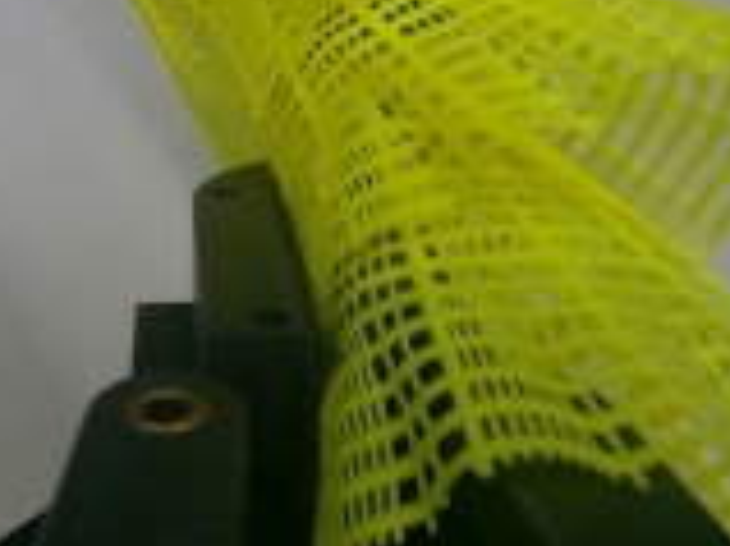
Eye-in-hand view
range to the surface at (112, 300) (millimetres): 194
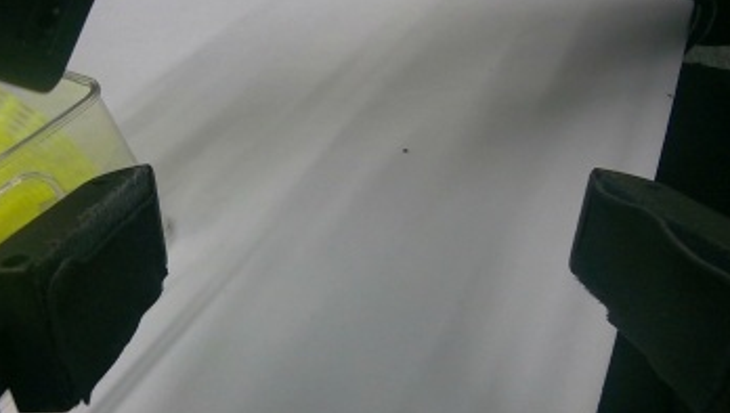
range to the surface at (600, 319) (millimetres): 166
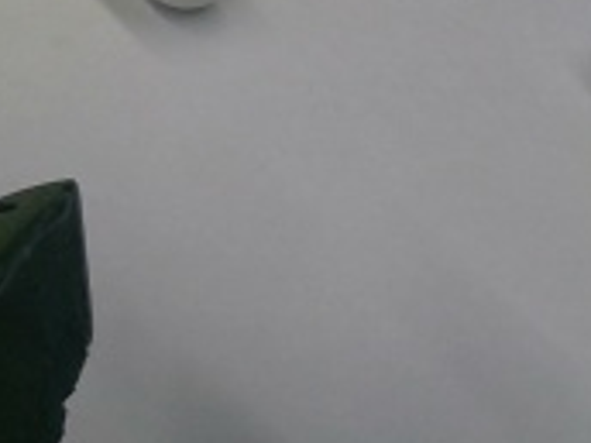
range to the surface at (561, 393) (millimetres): 159
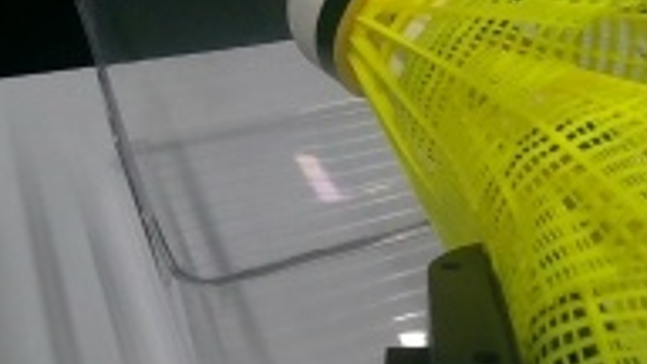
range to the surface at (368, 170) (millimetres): 340
